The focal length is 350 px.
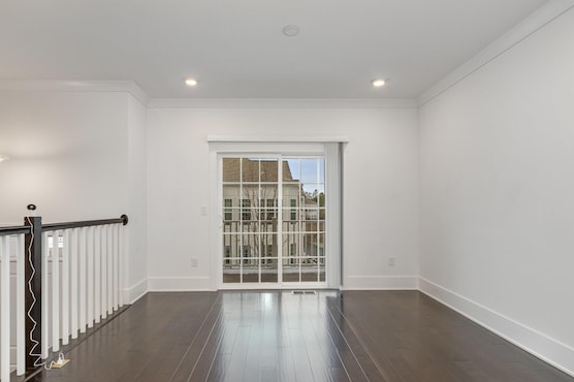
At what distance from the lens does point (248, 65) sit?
3627 millimetres

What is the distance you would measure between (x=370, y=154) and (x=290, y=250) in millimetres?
1742

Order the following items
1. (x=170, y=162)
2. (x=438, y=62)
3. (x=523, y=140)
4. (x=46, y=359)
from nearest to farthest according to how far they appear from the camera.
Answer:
(x=46, y=359), (x=523, y=140), (x=438, y=62), (x=170, y=162)

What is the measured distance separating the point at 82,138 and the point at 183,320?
7.98 ft

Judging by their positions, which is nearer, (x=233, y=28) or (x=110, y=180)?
(x=233, y=28)

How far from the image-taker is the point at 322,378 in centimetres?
226

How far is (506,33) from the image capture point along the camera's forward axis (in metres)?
3.10

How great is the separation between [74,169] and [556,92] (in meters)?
4.67

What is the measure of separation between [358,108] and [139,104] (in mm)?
2912

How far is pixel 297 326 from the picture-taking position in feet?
10.6

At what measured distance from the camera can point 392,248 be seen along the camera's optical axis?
486 centimetres

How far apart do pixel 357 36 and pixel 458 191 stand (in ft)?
6.61

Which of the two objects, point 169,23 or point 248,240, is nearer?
point 169,23

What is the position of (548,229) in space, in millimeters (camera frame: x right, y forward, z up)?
(1949, 2669, -292)

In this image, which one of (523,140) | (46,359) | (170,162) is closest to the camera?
(46,359)

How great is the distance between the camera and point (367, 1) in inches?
101

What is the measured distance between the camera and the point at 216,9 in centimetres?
263

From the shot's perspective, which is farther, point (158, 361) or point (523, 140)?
point (523, 140)

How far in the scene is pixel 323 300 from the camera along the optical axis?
4.20 m

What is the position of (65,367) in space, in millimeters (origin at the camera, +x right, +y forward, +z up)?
(-1570, 2370, -1247)

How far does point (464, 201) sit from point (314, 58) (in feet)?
7.15

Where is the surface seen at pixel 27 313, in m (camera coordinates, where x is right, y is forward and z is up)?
(-1.83, 2.36, -0.86)

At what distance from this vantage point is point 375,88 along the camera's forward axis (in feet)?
14.5
